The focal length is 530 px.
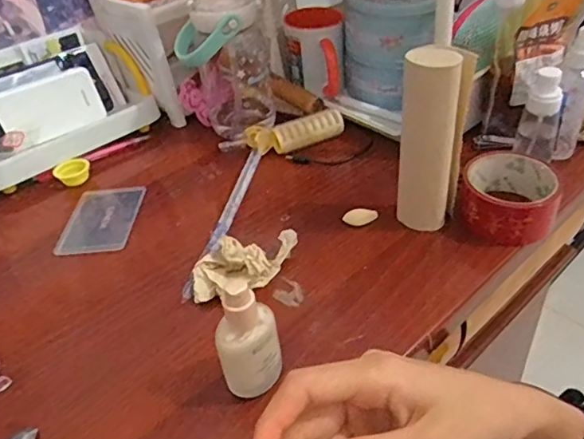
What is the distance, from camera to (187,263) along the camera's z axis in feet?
1.662

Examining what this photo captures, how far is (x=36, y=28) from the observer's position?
69.0 centimetres

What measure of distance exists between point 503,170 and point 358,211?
15.3cm

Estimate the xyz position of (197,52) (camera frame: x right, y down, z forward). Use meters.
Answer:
(-0.102, -0.182, 0.594)

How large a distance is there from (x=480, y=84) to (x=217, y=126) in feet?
1.046

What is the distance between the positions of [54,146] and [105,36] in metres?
0.176

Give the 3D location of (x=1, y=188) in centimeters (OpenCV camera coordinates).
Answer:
(-32.1, -3.4, 62.1)

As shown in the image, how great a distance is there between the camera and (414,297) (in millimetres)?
454

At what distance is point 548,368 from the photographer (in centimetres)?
123.7

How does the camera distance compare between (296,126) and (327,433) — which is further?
(296,126)

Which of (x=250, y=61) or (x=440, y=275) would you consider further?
(x=250, y=61)

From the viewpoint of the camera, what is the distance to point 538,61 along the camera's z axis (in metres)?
0.566

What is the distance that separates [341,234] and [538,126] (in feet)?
0.789

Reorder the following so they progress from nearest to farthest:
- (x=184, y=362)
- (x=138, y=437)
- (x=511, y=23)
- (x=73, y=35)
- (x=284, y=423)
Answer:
(x=284, y=423) → (x=138, y=437) → (x=184, y=362) → (x=511, y=23) → (x=73, y=35)

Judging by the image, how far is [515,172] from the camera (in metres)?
0.516

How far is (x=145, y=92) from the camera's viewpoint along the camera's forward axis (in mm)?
710

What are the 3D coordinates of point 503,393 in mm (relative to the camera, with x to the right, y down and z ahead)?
(110, 91, 266)

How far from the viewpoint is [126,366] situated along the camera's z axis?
0.427 m

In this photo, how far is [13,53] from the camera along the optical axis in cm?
68.1

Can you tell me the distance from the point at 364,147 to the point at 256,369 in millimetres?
348

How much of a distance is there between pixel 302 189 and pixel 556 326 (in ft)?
3.246

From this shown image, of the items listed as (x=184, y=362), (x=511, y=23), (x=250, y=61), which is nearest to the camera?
(x=184, y=362)

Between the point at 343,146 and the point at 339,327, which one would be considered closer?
the point at 339,327
